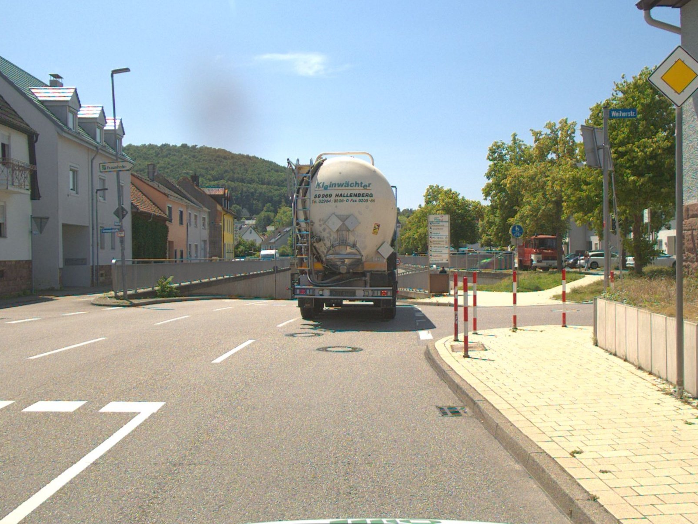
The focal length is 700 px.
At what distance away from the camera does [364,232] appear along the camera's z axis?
52.6 feet

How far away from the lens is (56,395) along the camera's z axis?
25.5 feet

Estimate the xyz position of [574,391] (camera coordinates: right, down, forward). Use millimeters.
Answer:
(2321, 1274, 7272)

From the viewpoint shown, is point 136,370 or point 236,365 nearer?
point 136,370

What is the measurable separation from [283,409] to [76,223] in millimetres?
33947

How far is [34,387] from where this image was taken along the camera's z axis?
26.9 feet

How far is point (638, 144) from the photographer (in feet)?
87.4

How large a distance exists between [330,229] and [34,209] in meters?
24.5

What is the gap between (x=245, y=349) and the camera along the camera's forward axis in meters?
12.0

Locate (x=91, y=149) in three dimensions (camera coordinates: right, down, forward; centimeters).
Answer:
(-1471, -611, 4016)

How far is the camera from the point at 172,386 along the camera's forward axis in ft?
27.4

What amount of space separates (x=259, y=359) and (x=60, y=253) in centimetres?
2790

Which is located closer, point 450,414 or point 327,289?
point 450,414

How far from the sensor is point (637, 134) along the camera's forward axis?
27154 mm

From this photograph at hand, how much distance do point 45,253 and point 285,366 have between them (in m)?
28.9

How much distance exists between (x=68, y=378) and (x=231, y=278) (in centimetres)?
4279

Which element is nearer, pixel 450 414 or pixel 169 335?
pixel 450 414

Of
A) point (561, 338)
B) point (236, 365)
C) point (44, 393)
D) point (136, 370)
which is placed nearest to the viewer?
point (44, 393)

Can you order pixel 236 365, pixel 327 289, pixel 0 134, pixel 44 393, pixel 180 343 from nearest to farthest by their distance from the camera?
1. pixel 44 393
2. pixel 236 365
3. pixel 180 343
4. pixel 327 289
5. pixel 0 134

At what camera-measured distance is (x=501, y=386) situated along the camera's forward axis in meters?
7.89

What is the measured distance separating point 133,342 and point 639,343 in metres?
8.52

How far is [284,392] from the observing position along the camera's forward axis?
26.4 ft

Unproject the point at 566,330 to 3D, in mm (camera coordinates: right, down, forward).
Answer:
(3943, 1190, 12787)
